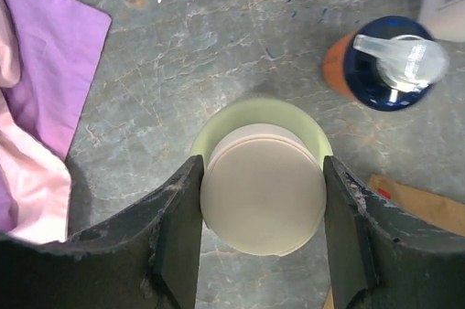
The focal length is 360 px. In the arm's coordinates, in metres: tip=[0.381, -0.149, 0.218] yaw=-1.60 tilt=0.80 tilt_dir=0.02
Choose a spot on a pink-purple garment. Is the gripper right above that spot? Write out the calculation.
Pink-purple garment: at (18, 101)
Spot straight below the gripper: (265, 164)
Gap right in the picture: about -0.257 m
Gap up in the picture: about 0.023 m
Picture right, in the arm's axes = (cos(yaw), sin(yaw)) = (cos(-1.60), sin(-1.60)) = (-0.029, -1.000)
Picture up, in the arm's axes = (-sin(yaw), cos(yaw)) = (1.000, -0.029)
Move = gap right * picture right + gap up * picture up = -0.257 * (-0.029, -1.000) + 0.023 * (1.000, -0.029) = (0.030, 0.256) m
Goal = tip + move = (0.381, -0.149) + (0.030, 0.256) = (0.411, 0.107) m
Length of the move = sqrt(0.030^2 + 0.256^2) = 0.258 m
Lined up (within 0.02 m)? 0.258 >= 0.02, so no
